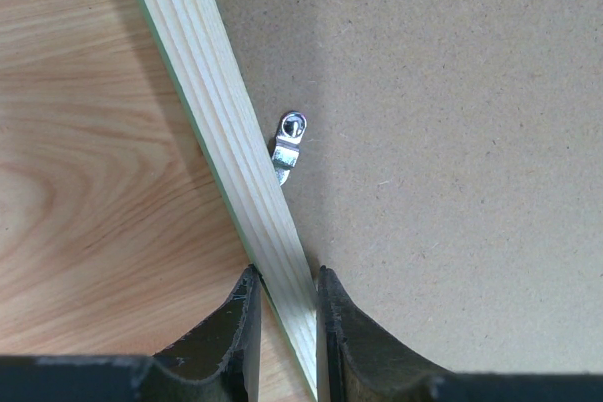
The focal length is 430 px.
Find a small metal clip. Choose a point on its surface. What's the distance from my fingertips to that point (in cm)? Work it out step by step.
Where the fingertips would meet: pixel (290, 277), depth ≈ 14.9 cm
Small metal clip: pixel (294, 123), depth ≈ 13.0 cm
Ahead = object depth - fingertip depth = 13.0 - 14.9 = -1.9 cm
Right of the fingertips ≈ 0.1 cm
Down from the fingertips ≈ -4.9 cm
Distance = √(ahead² + right² + down²) = √((-1.9)² + 0.1² + (-4.9)²) = 5.3 cm
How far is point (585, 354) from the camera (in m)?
0.246
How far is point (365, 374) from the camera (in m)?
0.067
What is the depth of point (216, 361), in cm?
7.4
